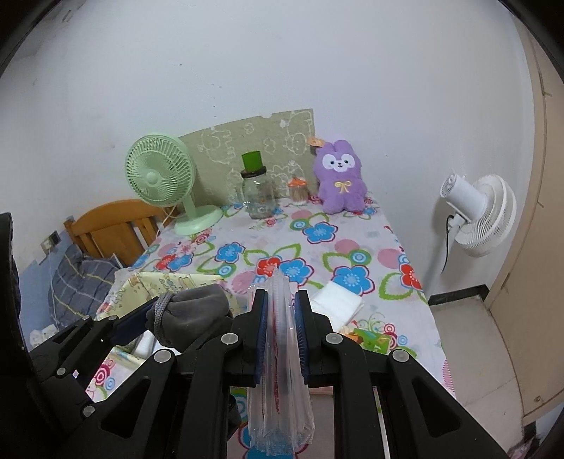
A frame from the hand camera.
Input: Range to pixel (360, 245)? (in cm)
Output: 44.7 cm
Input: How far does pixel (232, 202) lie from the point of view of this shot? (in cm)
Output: 76.3 cm
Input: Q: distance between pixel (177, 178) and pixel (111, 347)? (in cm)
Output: 48.4 cm
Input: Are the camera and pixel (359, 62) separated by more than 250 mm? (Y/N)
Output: Y
